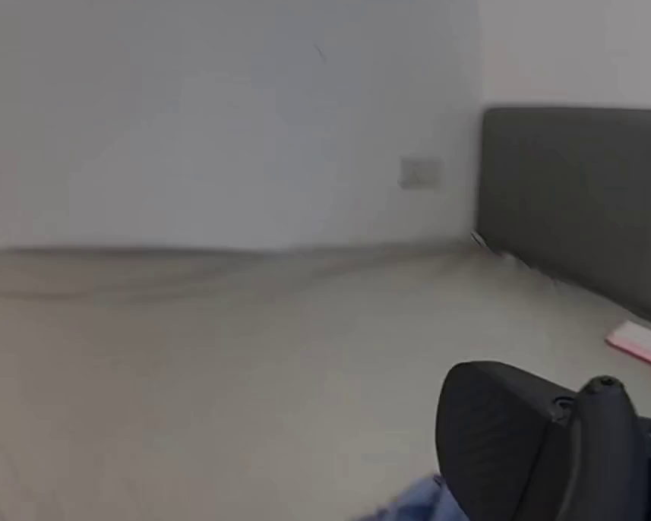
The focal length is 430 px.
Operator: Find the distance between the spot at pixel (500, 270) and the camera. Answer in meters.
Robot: 1.400 meters
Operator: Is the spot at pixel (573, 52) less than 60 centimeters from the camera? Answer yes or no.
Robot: No
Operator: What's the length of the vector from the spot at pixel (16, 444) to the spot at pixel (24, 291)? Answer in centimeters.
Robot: 59.5 centimeters
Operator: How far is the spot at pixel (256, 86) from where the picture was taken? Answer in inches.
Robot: 49.6 inches
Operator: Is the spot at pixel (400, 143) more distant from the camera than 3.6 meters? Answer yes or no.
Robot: No
